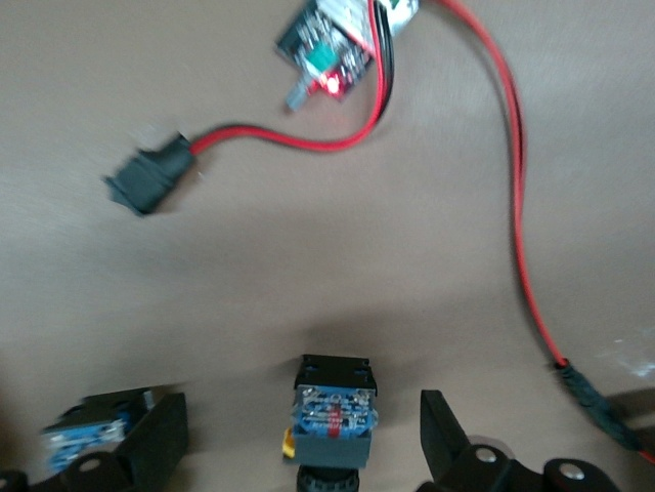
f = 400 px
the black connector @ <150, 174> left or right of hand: Left.
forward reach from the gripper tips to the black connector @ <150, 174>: 7 millimeters.
